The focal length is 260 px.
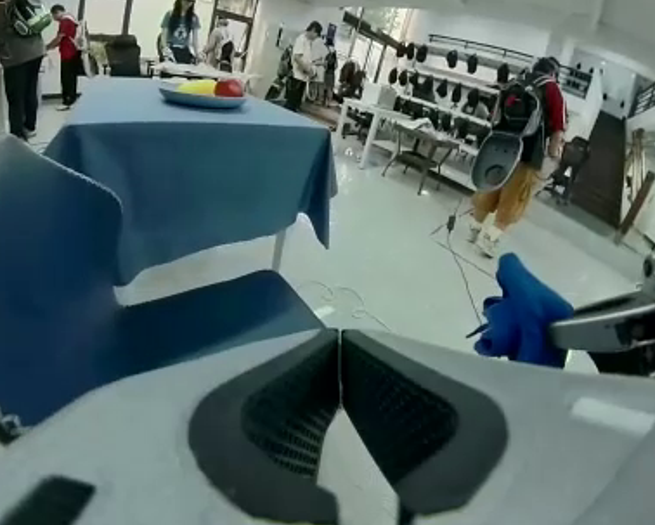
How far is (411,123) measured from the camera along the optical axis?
2643 mm

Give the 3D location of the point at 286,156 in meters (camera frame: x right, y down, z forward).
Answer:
(-0.104, -0.260, 0.609)

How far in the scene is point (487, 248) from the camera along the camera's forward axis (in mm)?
2035

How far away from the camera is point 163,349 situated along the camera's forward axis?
45.1 centimetres

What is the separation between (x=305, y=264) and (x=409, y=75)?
3.508 metres

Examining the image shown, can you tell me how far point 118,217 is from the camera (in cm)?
37.5

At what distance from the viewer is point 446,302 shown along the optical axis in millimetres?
1421

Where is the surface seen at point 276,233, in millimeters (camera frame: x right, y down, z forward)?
(-155, -86, 783)

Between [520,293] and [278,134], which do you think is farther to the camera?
[278,134]

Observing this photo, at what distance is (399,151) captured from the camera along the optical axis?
3109mm

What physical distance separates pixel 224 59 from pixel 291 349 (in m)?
4.836

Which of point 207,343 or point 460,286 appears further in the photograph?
point 460,286

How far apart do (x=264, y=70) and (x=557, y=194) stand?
6110 mm

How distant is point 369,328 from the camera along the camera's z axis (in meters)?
1.170

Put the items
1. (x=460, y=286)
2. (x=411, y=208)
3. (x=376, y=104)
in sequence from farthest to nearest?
(x=376, y=104), (x=411, y=208), (x=460, y=286)

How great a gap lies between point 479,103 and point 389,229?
8.252 feet

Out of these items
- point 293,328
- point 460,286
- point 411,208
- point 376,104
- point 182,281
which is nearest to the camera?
point 293,328

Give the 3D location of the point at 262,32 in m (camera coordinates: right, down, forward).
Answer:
(-1.407, -4.608, 3.951)

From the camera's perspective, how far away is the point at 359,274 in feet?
4.768

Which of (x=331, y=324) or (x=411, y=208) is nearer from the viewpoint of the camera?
(x=331, y=324)

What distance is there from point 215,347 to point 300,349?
46.3 cm

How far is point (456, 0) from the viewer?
2.428 meters

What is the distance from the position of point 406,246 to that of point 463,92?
2.728 meters
